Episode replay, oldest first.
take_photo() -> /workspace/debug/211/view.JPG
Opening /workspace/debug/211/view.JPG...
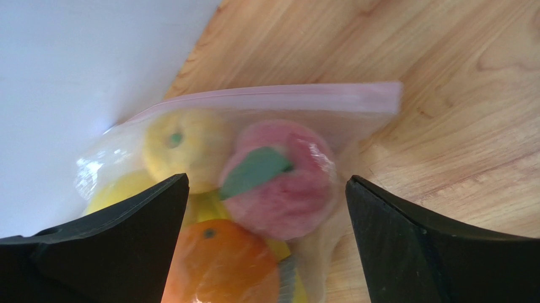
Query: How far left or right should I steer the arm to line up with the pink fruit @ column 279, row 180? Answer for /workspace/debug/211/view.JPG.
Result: Roughly 8 millimeters right.
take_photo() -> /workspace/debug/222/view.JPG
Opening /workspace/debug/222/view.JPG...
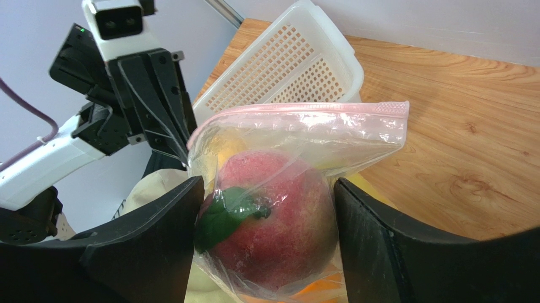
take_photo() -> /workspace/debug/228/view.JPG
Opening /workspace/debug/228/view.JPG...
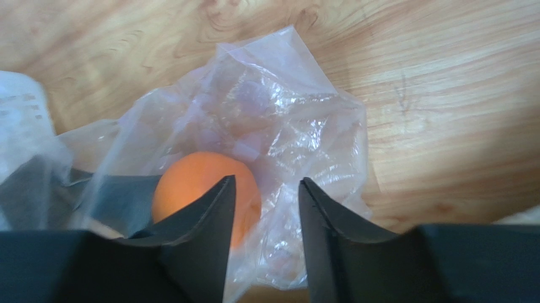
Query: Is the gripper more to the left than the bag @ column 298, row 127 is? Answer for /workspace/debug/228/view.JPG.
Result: Yes
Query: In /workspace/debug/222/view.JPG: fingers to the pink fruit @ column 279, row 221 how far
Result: Looks like 39 millimeters.
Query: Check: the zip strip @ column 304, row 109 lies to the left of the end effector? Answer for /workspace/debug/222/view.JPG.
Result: No
